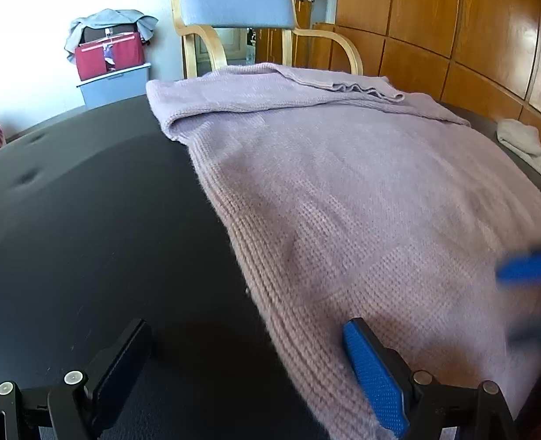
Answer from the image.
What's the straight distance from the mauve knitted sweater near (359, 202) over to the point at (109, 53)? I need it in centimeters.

I'd say 207.9 centimeters.

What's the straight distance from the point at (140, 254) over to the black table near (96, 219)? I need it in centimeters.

I'd say 5.6 centimeters.

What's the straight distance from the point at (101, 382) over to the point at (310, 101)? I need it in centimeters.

I'd say 33.2 centimeters.

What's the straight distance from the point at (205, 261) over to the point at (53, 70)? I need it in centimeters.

I'd say 248.9 centimeters.

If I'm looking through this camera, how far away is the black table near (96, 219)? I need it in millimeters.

About 164 millimeters from the camera.

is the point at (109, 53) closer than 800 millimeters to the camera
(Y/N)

N

